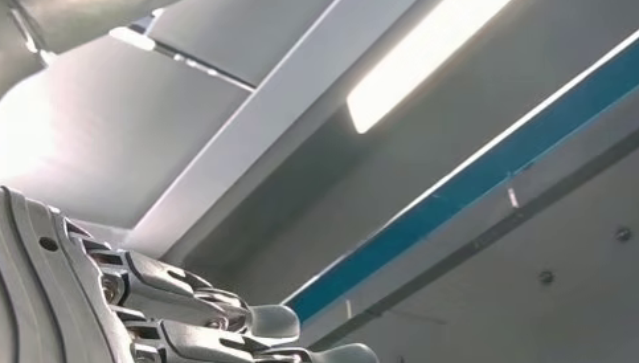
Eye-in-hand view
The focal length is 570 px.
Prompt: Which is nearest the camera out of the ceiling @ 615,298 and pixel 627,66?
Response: pixel 627,66

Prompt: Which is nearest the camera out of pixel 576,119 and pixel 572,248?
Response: pixel 576,119

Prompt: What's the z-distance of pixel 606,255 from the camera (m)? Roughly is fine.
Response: around 1.4 meters

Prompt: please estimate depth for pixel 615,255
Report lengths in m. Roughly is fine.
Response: around 1.4 meters

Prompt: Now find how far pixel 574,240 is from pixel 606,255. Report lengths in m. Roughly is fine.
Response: around 0.1 meters

